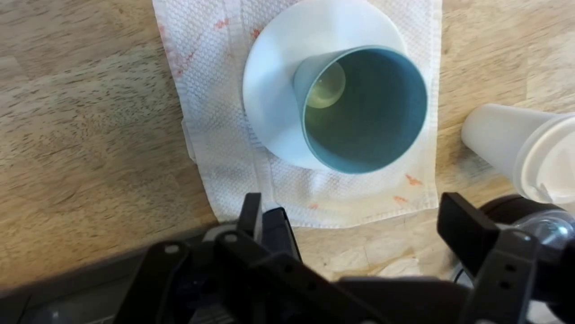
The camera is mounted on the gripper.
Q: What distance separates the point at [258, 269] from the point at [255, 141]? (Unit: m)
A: 0.277m
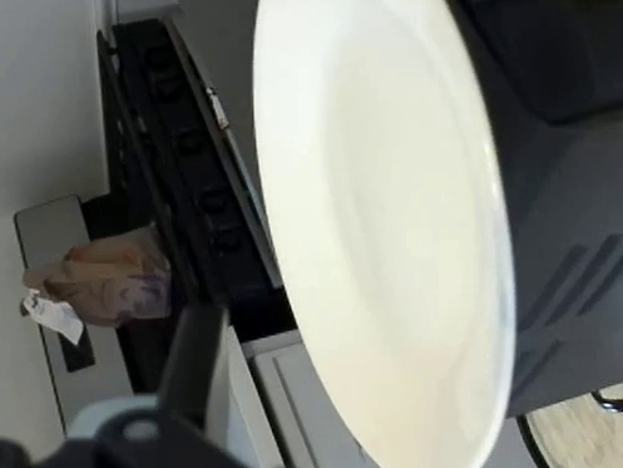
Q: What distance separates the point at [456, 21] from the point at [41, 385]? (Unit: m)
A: 1.953m
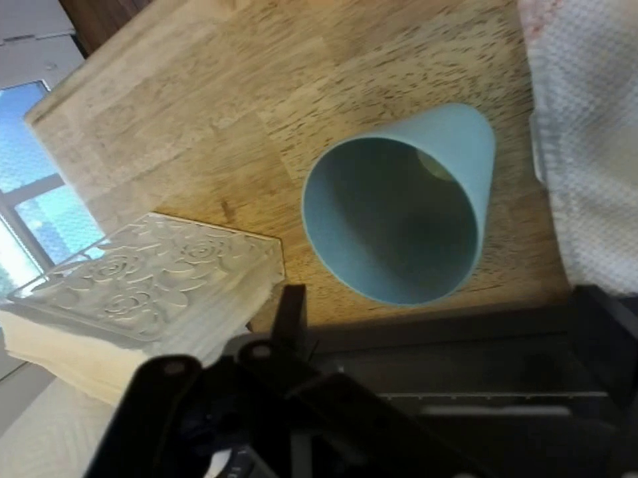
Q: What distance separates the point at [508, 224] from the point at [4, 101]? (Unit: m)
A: 1.806m
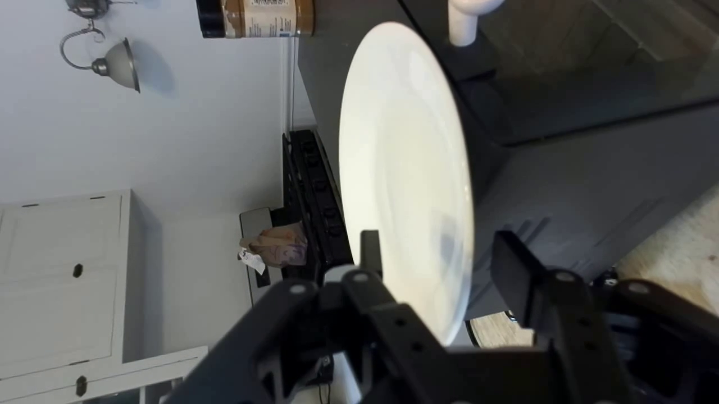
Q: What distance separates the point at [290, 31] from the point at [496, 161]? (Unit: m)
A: 0.290m
